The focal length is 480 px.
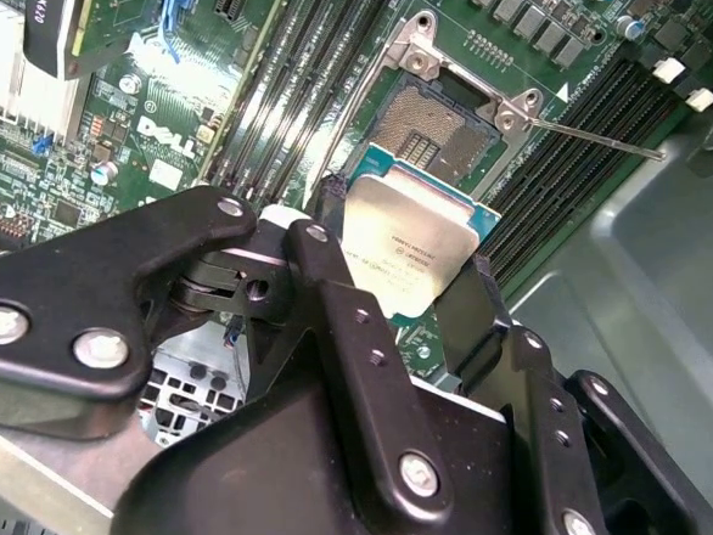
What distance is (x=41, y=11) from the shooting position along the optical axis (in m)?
0.126

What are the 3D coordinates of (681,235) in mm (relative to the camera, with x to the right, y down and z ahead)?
(131, -13, 191)

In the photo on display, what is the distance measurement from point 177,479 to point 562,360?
19.6 cm

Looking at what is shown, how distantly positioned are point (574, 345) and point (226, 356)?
210 mm

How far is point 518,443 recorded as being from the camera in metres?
0.086

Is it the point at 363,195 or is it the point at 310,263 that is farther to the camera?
the point at 363,195

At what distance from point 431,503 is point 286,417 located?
2.3cm

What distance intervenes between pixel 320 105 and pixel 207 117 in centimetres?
5.0

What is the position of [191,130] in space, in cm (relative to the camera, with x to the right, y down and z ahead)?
(-7.3, -6.1, 21.4)

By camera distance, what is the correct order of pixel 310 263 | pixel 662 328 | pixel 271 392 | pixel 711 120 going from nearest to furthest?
1. pixel 271 392
2. pixel 310 263
3. pixel 662 328
4. pixel 711 120

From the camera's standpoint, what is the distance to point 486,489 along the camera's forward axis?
75 mm

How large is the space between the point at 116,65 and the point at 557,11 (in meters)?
0.178

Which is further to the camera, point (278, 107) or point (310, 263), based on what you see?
point (278, 107)

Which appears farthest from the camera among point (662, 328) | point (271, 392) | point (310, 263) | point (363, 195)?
point (662, 328)

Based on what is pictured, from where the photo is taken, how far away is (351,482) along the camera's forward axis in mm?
64

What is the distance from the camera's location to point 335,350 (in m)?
0.078

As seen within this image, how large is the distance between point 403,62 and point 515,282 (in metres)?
0.129

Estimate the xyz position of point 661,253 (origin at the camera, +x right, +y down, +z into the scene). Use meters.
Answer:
(0.125, -0.006, 0.195)

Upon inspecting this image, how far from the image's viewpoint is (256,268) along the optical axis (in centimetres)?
10.5

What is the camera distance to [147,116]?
21.0 cm

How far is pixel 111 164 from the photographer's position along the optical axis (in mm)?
222

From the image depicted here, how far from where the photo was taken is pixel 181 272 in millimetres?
100

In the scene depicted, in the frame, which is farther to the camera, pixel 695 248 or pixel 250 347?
pixel 695 248
